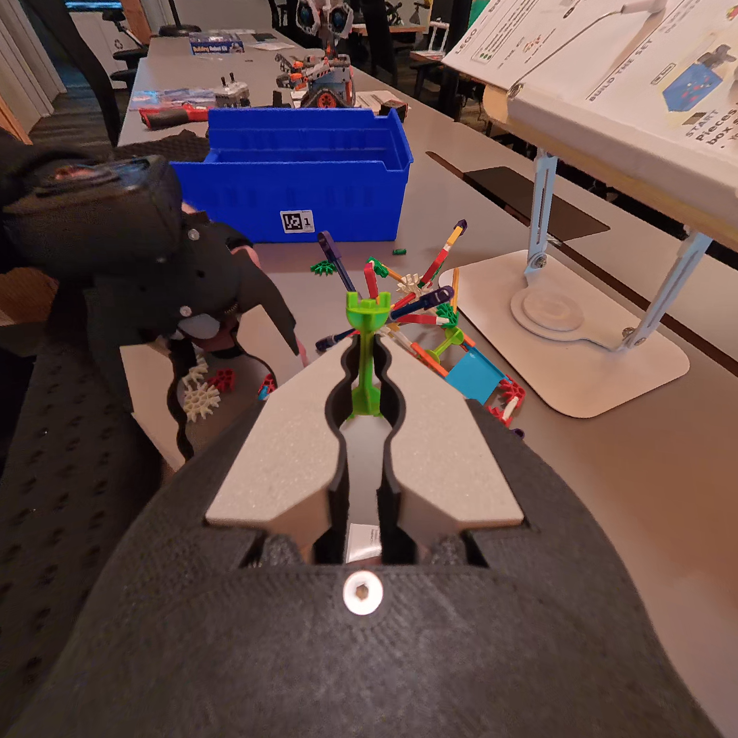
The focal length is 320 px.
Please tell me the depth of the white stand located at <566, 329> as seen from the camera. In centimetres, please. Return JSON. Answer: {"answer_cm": 33.2}
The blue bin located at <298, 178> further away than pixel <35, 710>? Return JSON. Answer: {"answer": true}
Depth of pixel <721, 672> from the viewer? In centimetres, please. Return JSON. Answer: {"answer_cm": 17.8}
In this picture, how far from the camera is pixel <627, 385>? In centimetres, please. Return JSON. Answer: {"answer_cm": 29.6}
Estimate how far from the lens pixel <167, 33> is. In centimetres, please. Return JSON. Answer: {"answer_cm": 192.0}
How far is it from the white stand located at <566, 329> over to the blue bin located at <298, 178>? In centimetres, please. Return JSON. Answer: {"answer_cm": 33.7}
